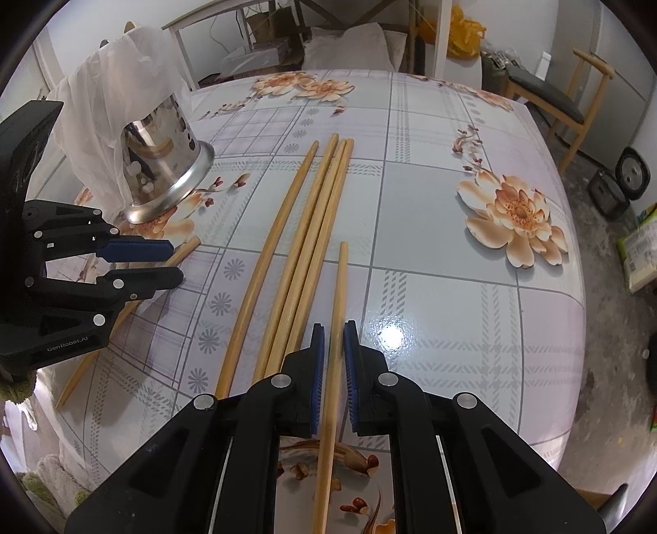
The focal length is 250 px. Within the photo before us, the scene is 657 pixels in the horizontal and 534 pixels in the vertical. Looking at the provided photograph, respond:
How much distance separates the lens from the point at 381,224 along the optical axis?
0.519 ft

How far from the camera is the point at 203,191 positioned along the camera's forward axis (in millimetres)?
191

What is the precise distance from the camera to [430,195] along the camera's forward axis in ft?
0.551

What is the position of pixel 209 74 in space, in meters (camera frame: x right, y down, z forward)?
(-0.956, -1.471, 1.293)

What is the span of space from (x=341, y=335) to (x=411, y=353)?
0.038 metres

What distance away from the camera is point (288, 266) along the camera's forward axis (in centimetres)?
14.3

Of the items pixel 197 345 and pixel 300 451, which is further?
pixel 197 345

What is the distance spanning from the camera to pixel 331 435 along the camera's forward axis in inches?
4.03

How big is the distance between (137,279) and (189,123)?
0.279 meters

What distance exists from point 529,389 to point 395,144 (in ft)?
0.694

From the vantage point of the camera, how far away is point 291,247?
0.150 m

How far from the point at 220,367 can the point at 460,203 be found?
190mm

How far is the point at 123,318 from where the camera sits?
136 mm

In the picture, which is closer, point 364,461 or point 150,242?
point 364,461

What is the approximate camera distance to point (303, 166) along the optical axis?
0.186m

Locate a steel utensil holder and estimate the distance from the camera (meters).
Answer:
[164, 164], 0.164 meters

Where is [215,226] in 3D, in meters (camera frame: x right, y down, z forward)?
(-0.089, -0.032, 0.170)

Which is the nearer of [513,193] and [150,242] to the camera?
[150,242]
